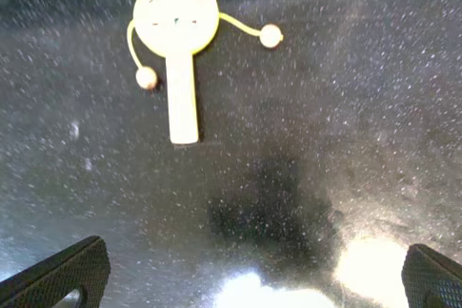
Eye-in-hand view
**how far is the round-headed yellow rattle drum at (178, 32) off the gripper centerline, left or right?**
Left 45 millimetres

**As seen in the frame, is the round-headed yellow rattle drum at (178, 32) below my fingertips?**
No

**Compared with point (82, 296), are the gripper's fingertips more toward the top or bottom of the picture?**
Top

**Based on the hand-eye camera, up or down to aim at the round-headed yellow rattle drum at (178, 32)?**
Up

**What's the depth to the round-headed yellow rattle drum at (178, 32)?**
About 174 millimetres

